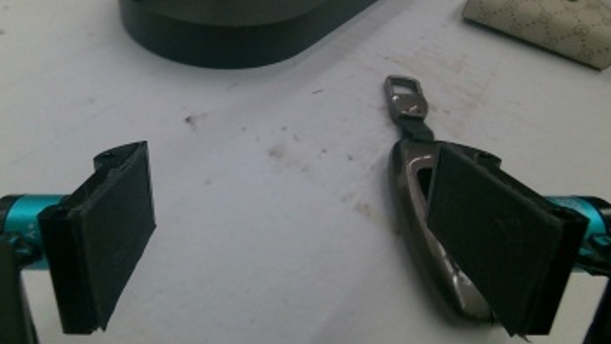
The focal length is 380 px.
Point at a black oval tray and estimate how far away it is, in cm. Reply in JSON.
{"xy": [224, 9], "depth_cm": 29.2}
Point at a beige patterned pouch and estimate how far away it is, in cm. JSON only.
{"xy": [554, 16], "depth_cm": 27.3}
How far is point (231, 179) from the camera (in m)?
0.183
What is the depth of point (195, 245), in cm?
15.9
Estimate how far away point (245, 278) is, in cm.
15.1
